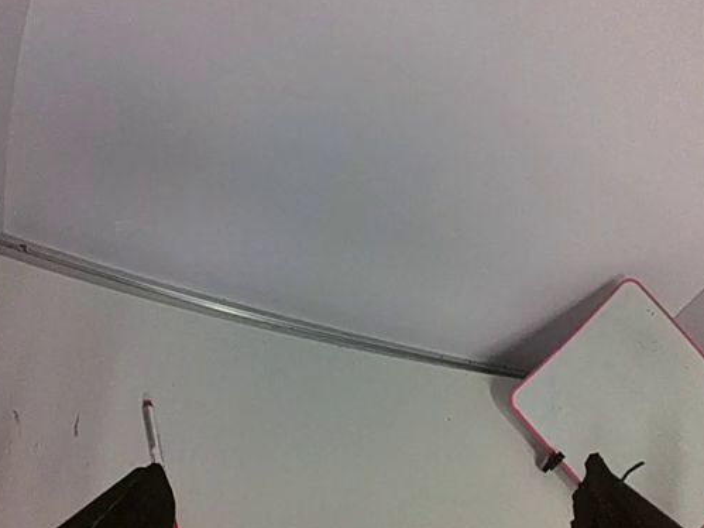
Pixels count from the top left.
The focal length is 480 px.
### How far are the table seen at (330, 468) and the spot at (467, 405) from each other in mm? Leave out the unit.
274

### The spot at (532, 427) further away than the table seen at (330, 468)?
Yes

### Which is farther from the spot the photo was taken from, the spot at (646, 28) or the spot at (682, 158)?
spot at (682, 158)

